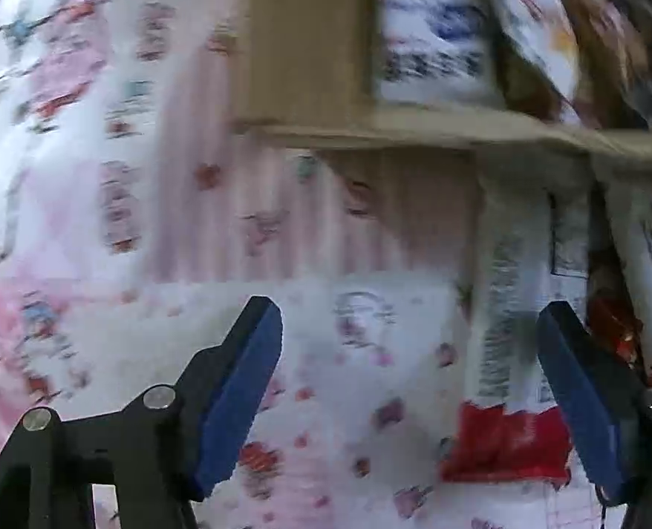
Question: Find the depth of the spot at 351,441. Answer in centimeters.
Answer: 13.6 cm

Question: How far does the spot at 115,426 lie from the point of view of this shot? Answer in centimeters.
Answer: 7.5 cm

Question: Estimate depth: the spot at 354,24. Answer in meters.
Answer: 0.136 m

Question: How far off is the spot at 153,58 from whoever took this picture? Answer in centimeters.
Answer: 14.8 cm

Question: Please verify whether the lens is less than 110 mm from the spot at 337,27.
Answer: nope

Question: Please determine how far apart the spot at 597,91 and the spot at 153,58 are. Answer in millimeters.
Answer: 154 mm

